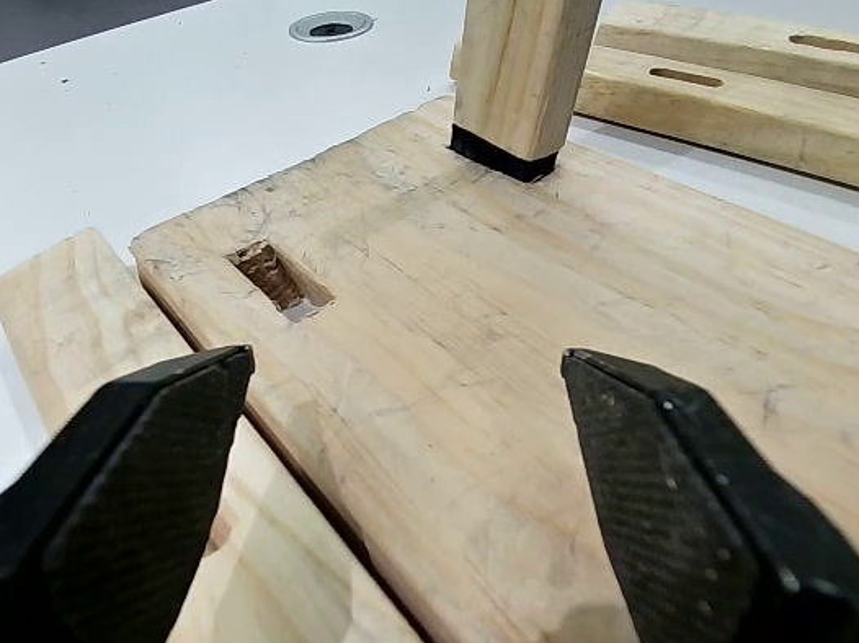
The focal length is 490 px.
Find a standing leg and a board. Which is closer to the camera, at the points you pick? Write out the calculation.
Standing leg: pixel (529, 35), depth ≈ 14.0 cm
Board: pixel (551, 343), depth ≈ 11.9 cm
Comparison: 11.9 < 14.0
Answer: board
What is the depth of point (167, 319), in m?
0.14
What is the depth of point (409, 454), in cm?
10.1
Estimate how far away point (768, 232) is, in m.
0.14
